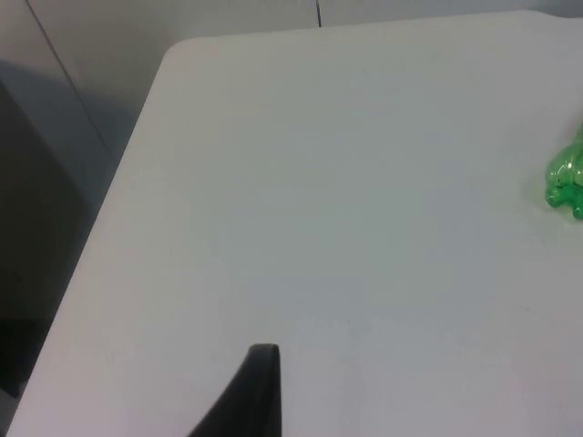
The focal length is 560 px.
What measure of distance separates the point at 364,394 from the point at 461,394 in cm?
6.9

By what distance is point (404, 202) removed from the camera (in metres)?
0.535

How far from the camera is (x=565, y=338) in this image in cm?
42.3

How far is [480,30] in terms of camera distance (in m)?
0.704

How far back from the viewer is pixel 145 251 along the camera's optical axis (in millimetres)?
543

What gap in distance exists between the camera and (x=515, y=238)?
1.604 feet

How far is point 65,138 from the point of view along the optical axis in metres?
0.968

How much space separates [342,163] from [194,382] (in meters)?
0.269

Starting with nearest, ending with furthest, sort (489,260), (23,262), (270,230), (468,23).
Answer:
1. (489,260)
2. (270,230)
3. (468,23)
4. (23,262)

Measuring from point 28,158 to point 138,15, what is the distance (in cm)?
35.2

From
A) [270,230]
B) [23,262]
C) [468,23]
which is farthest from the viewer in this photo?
[23,262]

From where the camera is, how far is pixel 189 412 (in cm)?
42.7

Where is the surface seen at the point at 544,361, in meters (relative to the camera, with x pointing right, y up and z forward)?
(0.183, -0.098, 0.414)

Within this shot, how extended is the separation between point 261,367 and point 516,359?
1.197 ft

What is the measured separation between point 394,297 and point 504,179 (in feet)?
0.558

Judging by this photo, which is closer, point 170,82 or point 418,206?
point 418,206

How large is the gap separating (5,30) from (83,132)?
0.645 ft

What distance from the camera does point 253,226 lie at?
0.544m

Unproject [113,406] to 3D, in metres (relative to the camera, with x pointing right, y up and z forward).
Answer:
(-0.142, -0.139, 0.440)

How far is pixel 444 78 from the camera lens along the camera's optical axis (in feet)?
2.136

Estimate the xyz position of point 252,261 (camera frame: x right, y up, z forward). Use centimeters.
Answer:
(-3.9, -3.1, 51.5)

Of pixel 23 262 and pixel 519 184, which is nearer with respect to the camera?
pixel 519 184

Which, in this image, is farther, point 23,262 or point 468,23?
point 23,262
